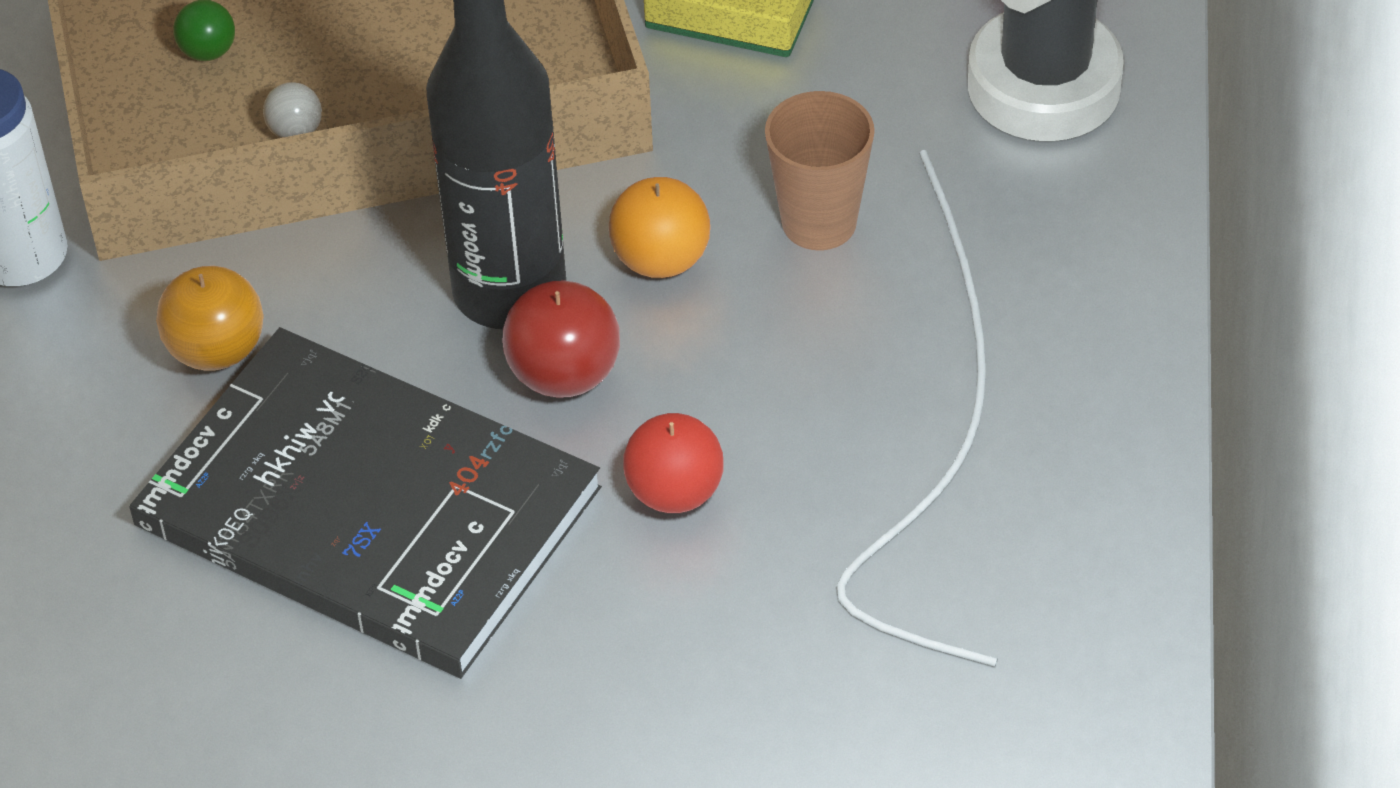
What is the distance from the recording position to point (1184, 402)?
2.051 metres

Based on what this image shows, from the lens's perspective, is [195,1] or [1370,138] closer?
[1370,138]

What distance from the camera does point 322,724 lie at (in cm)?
191.3

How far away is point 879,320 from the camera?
210.1 cm

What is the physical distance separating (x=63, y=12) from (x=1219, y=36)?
3.709 feet

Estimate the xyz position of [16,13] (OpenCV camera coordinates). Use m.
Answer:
(-0.488, -0.272, 2.303)

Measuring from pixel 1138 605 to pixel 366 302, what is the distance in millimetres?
547

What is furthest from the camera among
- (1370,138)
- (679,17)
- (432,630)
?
(679,17)

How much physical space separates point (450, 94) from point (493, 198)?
0.266ft

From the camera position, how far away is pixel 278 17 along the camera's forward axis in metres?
2.290

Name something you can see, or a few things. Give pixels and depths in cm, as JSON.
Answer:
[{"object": "ball", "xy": [292, 110], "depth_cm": 218.3}, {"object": "cup", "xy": [819, 165], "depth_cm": 215.0}]

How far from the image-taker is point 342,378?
2.056 m

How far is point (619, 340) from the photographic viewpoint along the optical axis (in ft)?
6.718

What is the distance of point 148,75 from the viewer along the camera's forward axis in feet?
7.402

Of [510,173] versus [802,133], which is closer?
[510,173]

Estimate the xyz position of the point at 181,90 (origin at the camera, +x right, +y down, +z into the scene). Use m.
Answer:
(-0.361, -0.211, 2.246)

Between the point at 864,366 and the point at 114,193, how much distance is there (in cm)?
50.2

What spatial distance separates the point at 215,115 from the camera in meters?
2.230
